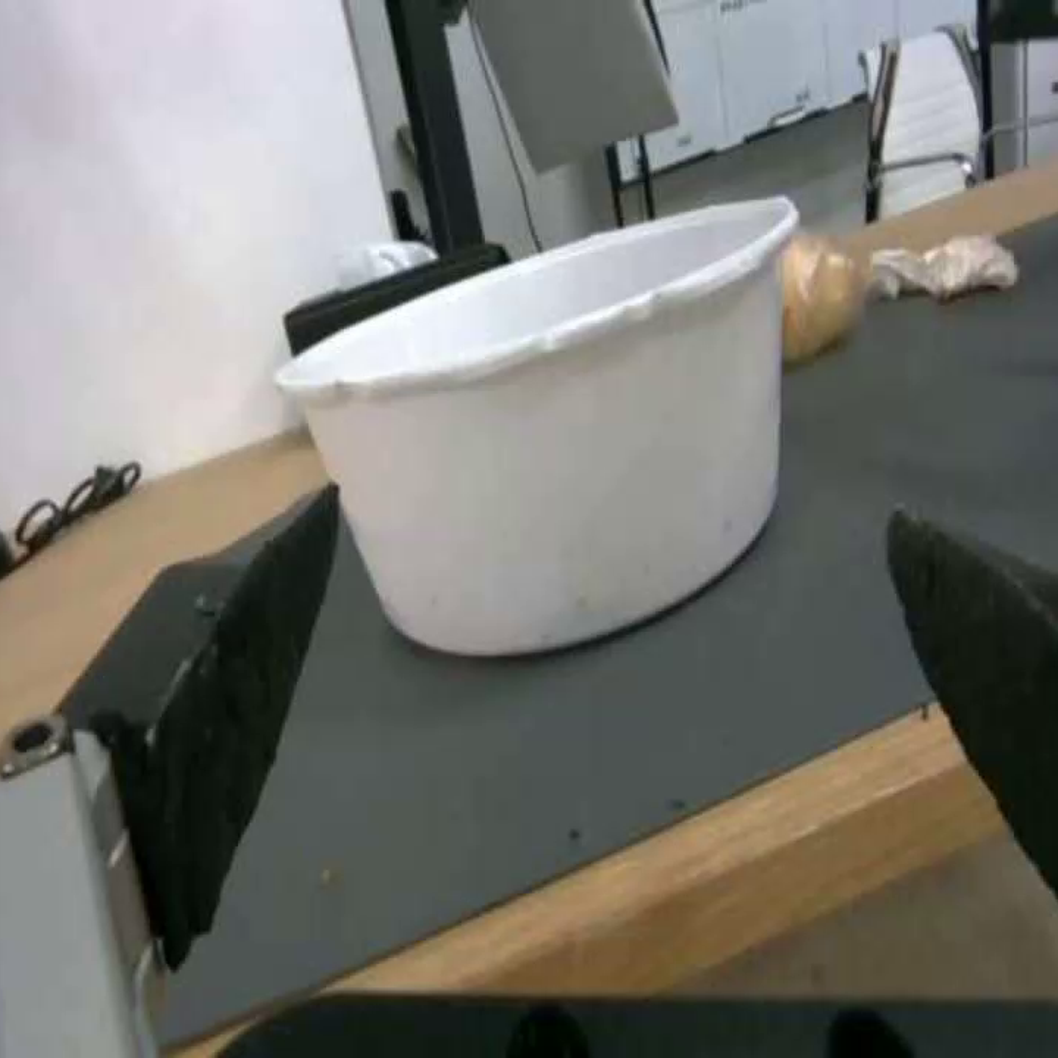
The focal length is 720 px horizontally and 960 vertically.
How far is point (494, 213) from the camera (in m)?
2.870
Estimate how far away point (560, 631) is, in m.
0.269
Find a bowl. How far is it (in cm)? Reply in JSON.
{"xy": [557, 425], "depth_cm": 23.3}
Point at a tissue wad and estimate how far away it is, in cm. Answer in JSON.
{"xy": [947, 269], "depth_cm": 50.1}
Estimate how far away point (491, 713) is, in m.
0.260
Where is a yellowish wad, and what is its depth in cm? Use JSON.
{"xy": [819, 294], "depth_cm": 45.6}
